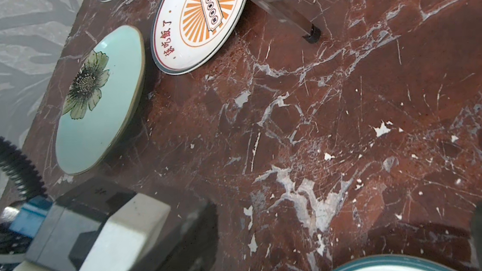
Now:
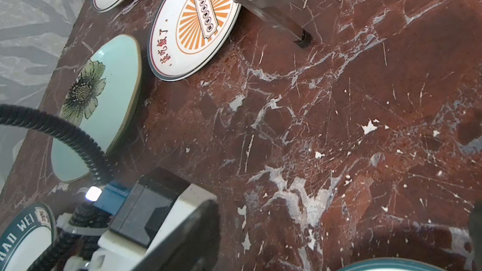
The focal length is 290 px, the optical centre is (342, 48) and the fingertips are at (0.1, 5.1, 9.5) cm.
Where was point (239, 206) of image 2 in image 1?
[245, 206]
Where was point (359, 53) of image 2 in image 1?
[371, 50]
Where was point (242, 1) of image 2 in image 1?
out of view
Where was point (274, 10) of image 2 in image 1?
[281, 4]
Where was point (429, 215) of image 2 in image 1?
[447, 226]
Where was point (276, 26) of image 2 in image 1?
[283, 20]
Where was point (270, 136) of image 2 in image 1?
[277, 135]
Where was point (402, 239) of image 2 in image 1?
[417, 249]
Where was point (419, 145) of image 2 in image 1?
[436, 150]
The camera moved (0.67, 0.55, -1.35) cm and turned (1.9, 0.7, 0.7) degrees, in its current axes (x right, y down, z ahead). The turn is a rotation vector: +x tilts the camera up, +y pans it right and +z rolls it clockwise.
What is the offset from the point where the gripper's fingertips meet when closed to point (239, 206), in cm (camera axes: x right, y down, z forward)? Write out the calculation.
Match in image 1: (245, 206)
Lens distortion: small
Without the rotation = (245, 206) rotated by (-1.9, -0.7, -0.7) degrees = (241, 221)
Disparity in y = 221 − 206 = 15 px
Pixels from centre = 221 − 48 = 173 px
Depth = (focal length × move down − pixels from centre × move ahead) ÷ disparity = (290 × 0.55 − 173 × (-1.35)) ÷ 15 = (159.5 − (-233.55)) ÷ 15 = 393.05 ÷ 15 = 26.2 cm
Right of the camera ≈ -9.3 cm
Down from the camera ≈ 13.3 cm
Offset = (right, down, depth) − fingertips = (-9.3, 13.3, 26.2) − (0.1, 5.1, 9.5) = (-9.4, 8.2, 16.7) cm
Between the fingers? no
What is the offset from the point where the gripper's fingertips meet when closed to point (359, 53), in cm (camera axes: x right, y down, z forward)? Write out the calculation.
Match in image 1: (371, 50)
Lens distortion: small, but non-square pixels can throw off triangulation
Depth ≈ 26.2 cm
Right of the camera = (x − centre x) × depth ÷ focal length = (359 − 342) × 26.2 ÷ 290 = 1.5 cm
Down from the camera = (y − centre y) × depth ÷ focal length = (53 − 48) × 26.2 ÷ 290 = 0.5 cm
Offset = (right, down, depth) − fingertips = (1.5, 0.5, 26.2) − (0.1, 5.1, 9.5) = (1.4, -4.6, 16.7) cm
Between the fingers? no
